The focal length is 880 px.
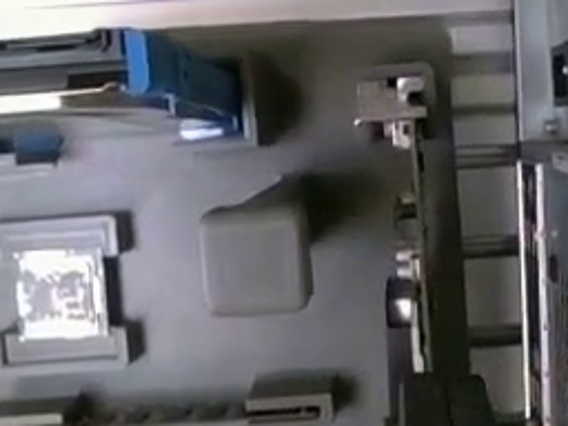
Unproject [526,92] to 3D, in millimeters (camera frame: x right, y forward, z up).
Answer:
(103, 360, 51)

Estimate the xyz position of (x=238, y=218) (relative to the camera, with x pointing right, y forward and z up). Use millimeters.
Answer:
(-12, 240, -1)

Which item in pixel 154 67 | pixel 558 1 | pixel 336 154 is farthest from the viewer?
pixel 336 154

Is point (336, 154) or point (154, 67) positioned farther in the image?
point (336, 154)

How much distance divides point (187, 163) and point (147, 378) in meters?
0.094

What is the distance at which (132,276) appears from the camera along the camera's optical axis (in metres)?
0.385

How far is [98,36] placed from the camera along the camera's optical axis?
0.228 meters

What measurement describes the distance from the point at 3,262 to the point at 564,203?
233 mm

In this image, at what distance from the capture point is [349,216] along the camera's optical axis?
1.223 feet

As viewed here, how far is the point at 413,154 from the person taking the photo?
11.53 inches

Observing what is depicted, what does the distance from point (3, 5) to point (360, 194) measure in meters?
0.174

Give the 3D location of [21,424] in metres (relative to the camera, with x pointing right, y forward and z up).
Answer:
(-0.106, 0.374, -0.086)

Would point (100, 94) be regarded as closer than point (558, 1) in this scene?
Yes

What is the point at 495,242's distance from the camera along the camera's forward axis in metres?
0.375

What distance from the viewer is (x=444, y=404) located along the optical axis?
0.151 meters

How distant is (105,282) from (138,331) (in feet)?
0.083

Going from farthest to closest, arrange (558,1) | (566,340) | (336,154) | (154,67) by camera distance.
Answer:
(336,154)
(558,1)
(566,340)
(154,67)

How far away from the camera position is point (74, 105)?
0.780 ft

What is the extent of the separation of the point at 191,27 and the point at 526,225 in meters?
0.165

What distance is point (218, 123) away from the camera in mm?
331

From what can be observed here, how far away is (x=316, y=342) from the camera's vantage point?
379mm

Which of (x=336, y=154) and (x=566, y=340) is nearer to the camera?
(x=566, y=340)

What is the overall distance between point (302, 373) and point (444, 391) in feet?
0.741
